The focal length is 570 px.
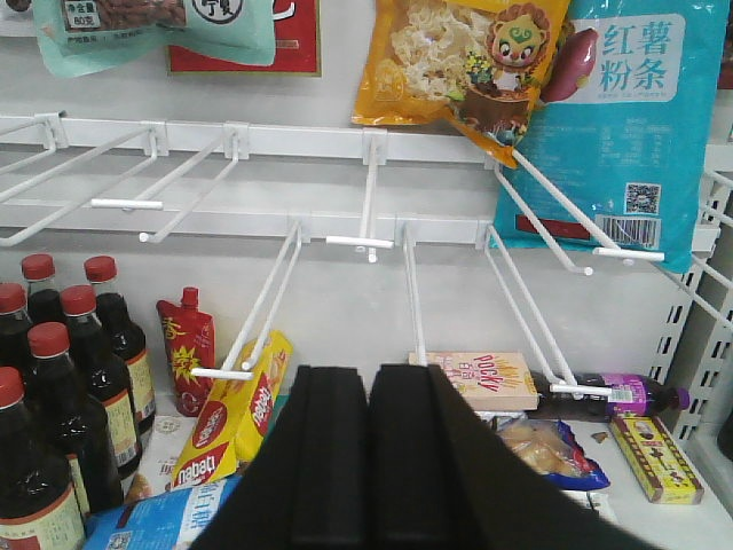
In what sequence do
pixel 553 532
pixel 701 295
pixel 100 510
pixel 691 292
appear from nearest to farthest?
pixel 553 532
pixel 100 510
pixel 691 292
pixel 701 295

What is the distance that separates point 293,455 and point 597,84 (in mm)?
505

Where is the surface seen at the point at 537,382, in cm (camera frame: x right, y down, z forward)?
(22.8, 16.4, 74.2)

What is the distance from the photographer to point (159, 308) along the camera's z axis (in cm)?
71.1

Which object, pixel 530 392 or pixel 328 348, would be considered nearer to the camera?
pixel 530 392

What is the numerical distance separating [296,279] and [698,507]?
0.531 m

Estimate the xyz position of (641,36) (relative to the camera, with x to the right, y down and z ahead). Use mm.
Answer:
(236, -189, 482)

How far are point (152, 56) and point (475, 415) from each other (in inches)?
23.39

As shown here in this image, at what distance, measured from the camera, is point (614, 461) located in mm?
695

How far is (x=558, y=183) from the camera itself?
554 millimetres

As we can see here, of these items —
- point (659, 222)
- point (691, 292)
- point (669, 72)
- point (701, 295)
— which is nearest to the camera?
point (669, 72)

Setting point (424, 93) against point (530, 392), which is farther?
point (530, 392)

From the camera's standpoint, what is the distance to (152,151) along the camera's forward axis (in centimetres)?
59.9

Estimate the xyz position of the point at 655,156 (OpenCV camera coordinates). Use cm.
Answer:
(26.2, -9.1, 51.0)

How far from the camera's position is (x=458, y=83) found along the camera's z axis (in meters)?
0.527

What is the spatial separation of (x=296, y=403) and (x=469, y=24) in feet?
1.571

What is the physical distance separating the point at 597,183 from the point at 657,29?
13.9 cm

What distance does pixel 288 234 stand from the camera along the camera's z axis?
2.151 ft

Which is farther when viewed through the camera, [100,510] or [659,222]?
[100,510]

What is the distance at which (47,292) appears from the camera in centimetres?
63.4

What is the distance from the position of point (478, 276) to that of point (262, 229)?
0.895 feet

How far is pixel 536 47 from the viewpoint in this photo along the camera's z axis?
503mm

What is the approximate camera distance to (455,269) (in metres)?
0.706
